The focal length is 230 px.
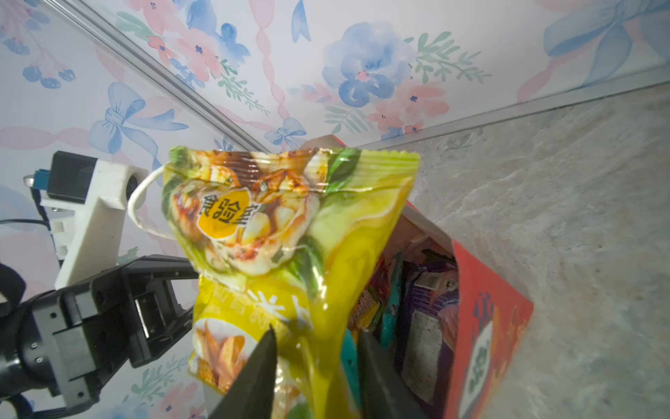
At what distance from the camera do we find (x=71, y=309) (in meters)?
0.139

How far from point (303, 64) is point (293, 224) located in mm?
415

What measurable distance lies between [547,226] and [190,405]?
0.769m

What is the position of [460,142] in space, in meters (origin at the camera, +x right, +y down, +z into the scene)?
(0.241, -0.106, 0.392)

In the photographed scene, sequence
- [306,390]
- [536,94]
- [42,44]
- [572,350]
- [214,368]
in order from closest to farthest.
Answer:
[306,390] < [214,368] < [572,350] < [536,94] < [42,44]

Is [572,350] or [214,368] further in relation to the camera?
[572,350]

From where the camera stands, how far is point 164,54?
0.497 m

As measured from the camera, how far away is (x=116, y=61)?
48.8 cm

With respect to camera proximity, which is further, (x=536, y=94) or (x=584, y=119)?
(x=536, y=94)

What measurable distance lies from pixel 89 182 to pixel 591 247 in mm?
463

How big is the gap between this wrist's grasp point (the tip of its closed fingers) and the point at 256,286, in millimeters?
33

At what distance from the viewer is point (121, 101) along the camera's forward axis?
49.1cm

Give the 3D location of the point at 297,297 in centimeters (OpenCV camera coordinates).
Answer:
(-0.8, 3.3, 9.4)

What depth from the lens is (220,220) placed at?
0.349 feet

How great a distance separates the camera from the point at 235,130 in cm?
64.9

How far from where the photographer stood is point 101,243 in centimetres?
17.4

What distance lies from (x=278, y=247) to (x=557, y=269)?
33.2 cm

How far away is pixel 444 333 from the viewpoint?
18.9 cm

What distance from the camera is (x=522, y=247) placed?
288 millimetres

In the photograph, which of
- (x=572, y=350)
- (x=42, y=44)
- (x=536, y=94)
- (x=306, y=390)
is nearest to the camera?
(x=306, y=390)

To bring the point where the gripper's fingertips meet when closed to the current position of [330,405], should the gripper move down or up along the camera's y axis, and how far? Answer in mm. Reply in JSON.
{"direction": "down", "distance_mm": 20}

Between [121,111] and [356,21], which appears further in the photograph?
[121,111]

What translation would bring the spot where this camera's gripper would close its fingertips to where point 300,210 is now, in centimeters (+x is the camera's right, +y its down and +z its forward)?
(-0.6, -5.0, 0.7)

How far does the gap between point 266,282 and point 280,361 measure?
3.1 centimetres

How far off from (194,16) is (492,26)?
45.8 cm

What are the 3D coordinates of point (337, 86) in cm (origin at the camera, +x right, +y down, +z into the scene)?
(3.8, -22.1, 44.6)

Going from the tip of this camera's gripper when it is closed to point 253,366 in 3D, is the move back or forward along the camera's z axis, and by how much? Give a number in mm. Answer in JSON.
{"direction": "back", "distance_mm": 23}
